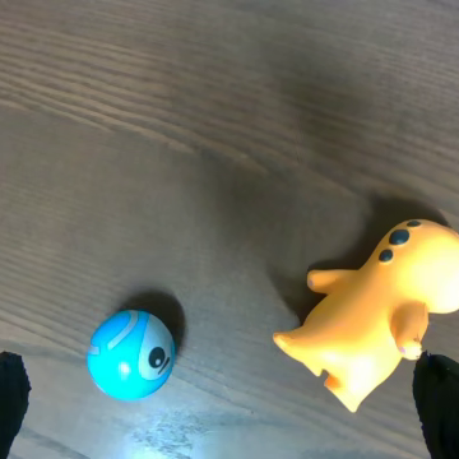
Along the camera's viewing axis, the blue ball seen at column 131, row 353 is 26 cm out.
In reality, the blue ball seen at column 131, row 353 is 6 cm wide.
